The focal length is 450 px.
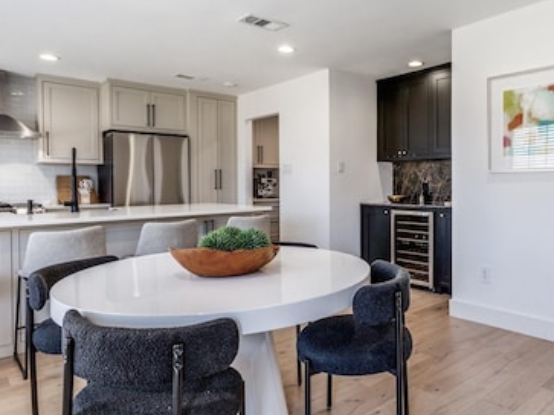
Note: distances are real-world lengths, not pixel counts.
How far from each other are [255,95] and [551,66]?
375cm

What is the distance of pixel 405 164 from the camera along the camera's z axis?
521 cm

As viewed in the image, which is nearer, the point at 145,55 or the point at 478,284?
the point at 478,284

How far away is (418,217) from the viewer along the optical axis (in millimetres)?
4290

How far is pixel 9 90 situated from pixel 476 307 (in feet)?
16.8

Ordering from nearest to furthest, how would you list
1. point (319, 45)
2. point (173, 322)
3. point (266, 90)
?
point (173, 322)
point (319, 45)
point (266, 90)

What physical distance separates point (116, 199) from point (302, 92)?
7.96 ft

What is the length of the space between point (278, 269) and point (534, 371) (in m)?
1.65

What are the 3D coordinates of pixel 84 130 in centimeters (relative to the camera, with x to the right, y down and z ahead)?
(-215, -89, 545)

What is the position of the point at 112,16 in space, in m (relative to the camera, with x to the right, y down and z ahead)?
(-1.13, -1.35, 3.29)

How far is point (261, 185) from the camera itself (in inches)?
246

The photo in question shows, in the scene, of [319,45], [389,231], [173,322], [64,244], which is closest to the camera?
[173,322]

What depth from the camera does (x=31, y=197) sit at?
18.0ft

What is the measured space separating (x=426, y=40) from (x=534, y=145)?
1.34 meters

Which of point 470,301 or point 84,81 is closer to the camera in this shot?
point 470,301

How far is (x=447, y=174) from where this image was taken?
476 centimetres

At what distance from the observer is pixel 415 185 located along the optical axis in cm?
511

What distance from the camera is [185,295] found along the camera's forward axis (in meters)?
1.58

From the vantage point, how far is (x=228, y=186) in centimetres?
612

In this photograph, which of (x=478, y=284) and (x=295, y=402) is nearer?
(x=295, y=402)

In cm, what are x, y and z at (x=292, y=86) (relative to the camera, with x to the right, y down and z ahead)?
(20, -140, 512)

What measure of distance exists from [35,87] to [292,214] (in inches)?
123

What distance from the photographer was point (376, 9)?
9.70 feet
